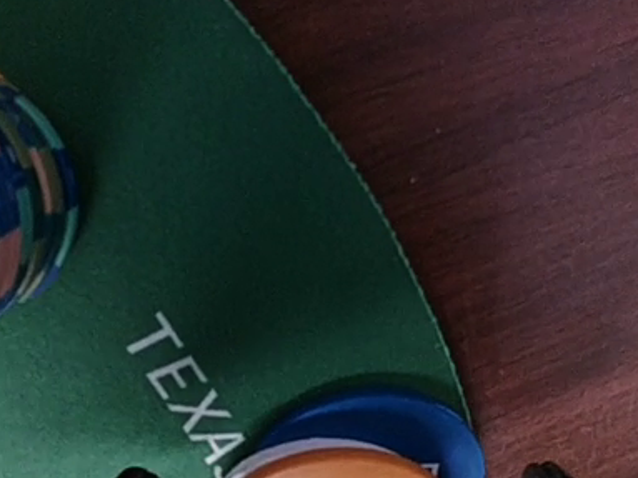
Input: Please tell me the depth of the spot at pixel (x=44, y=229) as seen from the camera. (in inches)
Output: roughly 3.0 inches
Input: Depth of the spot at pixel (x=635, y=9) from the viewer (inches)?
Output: roughly 3.3 inches
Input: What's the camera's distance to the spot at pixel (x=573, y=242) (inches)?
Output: roughly 3.9 inches
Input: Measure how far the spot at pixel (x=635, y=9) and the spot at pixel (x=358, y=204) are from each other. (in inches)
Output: roughly 2.4 inches
